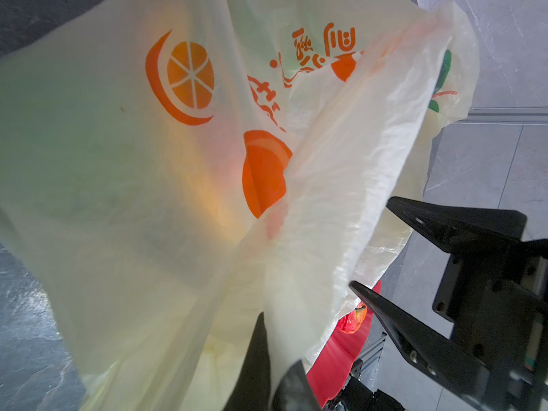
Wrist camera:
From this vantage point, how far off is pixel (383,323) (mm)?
168 mm

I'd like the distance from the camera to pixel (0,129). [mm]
106 mm

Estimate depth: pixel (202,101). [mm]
156 mm

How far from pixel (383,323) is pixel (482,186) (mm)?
786 mm

